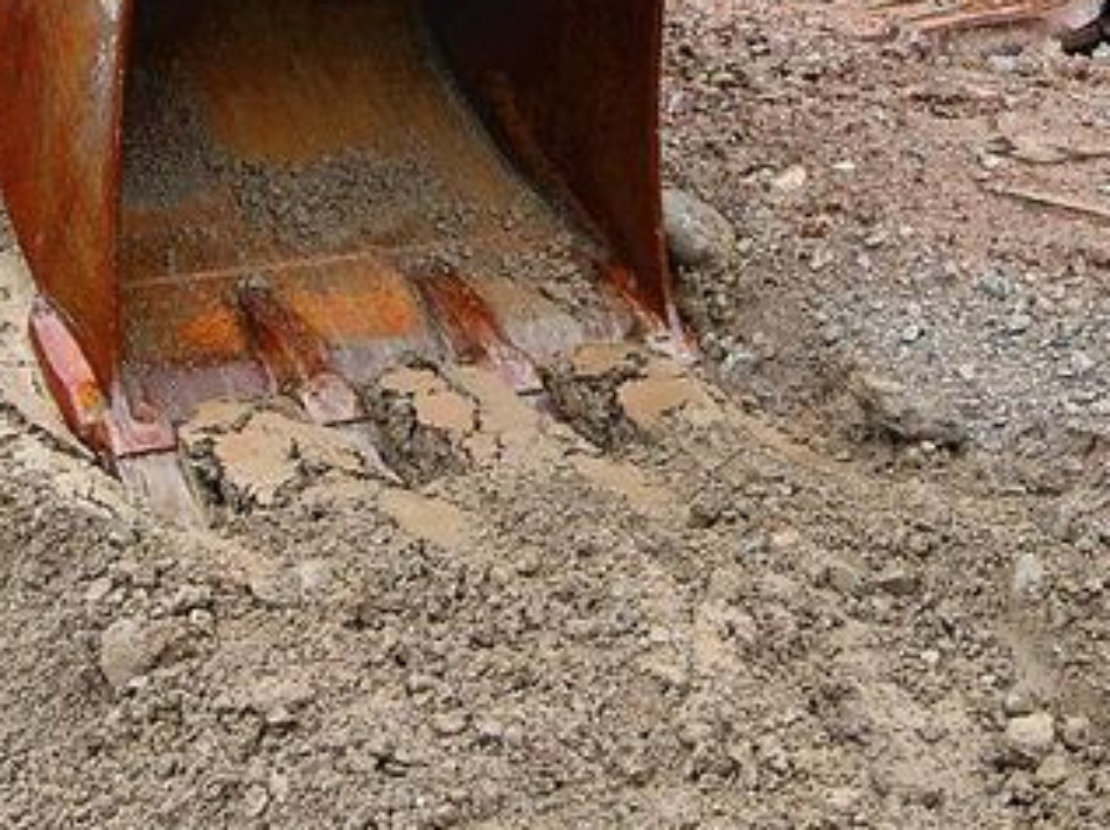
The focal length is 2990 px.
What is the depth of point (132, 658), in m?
4.186
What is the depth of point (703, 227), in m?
5.543
